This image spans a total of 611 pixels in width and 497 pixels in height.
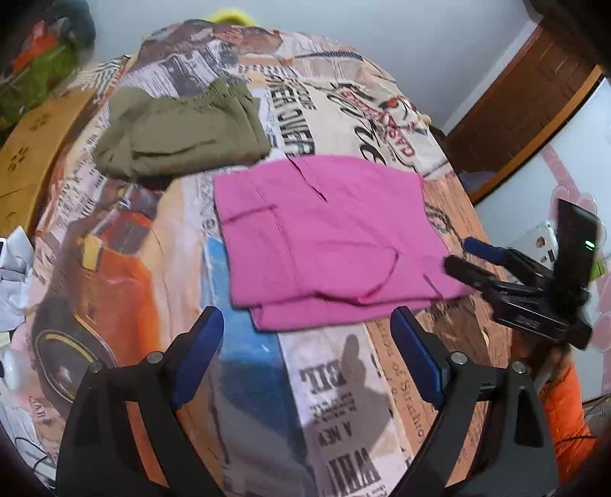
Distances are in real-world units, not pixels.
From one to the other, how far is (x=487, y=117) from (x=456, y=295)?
2255mm

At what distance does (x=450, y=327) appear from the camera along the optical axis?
0.660 ft

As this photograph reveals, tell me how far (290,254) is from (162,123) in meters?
0.283

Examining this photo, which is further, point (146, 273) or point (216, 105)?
point (216, 105)

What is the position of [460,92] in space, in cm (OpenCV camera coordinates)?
(145.5, -145.0, 149.6)

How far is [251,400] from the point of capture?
118mm

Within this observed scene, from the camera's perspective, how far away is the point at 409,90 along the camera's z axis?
1.500 metres

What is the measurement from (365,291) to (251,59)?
0.594 m

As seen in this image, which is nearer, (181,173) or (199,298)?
(199,298)

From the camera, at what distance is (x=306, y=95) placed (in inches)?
14.61

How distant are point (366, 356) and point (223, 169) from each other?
0.260 metres

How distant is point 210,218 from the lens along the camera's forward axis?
8.77 inches

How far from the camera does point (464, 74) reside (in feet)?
4.215

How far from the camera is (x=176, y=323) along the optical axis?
0.482ft

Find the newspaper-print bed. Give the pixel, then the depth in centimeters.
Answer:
(344, 401), 12.6 centimeters

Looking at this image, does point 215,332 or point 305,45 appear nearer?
point 215,332

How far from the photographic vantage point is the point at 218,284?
164 millimetres

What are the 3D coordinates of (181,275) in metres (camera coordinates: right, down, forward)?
(-0.102, 0.023, 0.170)
